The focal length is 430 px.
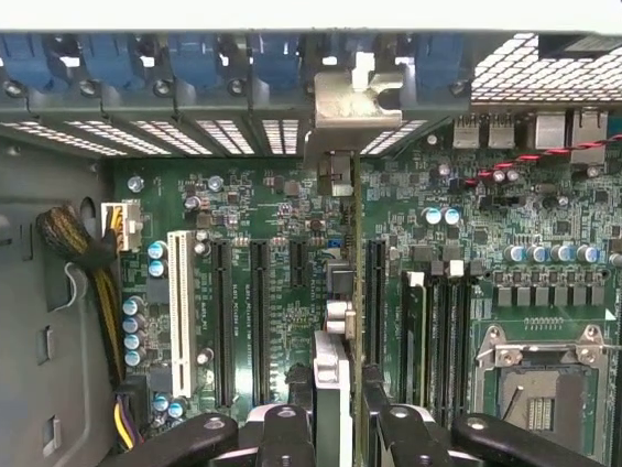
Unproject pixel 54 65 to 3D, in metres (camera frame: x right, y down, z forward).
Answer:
(-0.064, -0.042, 0.109)

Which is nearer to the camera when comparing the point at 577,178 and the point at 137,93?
the point at 137,93

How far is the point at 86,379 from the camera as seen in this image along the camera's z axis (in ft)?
0.673

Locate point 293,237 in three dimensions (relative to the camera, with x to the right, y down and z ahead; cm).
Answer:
(-0.9, 0.2, 23.1)

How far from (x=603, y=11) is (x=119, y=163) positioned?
0.695ft

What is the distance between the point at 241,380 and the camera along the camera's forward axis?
0.764 ft

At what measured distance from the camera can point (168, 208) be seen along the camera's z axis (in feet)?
0.749

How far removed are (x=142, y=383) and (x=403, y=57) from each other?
203 millimetres

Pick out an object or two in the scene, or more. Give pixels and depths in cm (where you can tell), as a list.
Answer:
- white socket [183,308]: 21.9 cm
- gpu [342,308]
- green motherboard [277,197]: 23.0 cm
- square processor socket [541,392]: 23.9 cm

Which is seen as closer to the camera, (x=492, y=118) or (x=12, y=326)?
(x=12, y=326)

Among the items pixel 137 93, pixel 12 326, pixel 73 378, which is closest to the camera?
pixel 137 93

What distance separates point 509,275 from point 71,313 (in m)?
0.222

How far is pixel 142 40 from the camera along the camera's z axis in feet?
0.357

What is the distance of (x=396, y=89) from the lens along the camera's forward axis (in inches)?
4.72

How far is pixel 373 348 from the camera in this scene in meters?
0.233

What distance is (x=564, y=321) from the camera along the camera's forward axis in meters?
0.239

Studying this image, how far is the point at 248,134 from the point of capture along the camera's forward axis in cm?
16.1

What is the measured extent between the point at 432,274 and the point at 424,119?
3.97 inches
